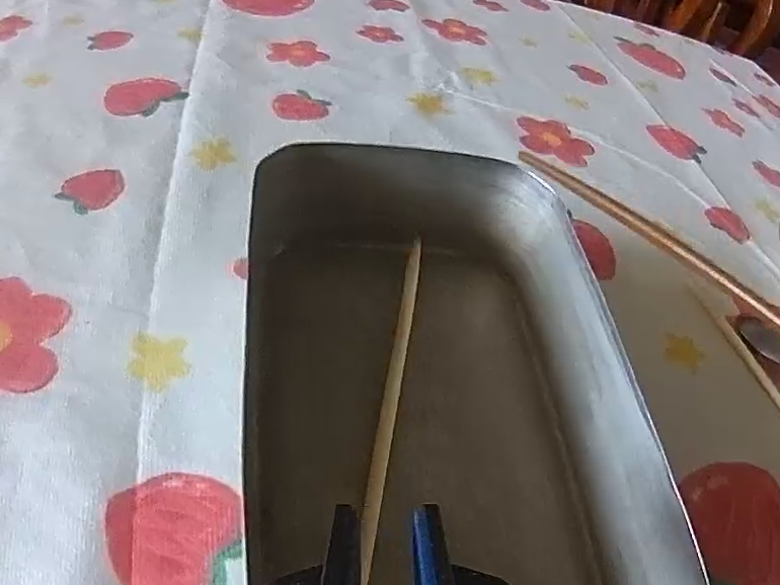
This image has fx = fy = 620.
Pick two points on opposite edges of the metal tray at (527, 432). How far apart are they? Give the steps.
True span ≈ 13.3 cm
Edges: (244, 464), (634, 382)
Span in the image = √((634 - 244)² + (464 - 382)²) = 399 px
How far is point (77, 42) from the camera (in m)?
0.37
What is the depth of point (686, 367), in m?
0.28
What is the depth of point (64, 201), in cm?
27.1
